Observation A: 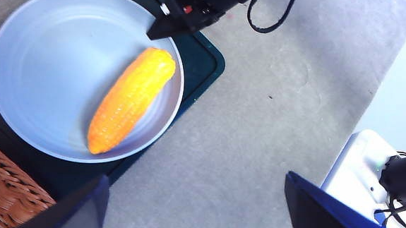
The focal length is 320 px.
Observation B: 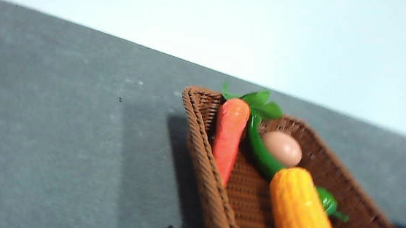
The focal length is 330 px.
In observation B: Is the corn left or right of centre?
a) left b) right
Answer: b)
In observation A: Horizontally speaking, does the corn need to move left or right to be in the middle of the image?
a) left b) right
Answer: b)
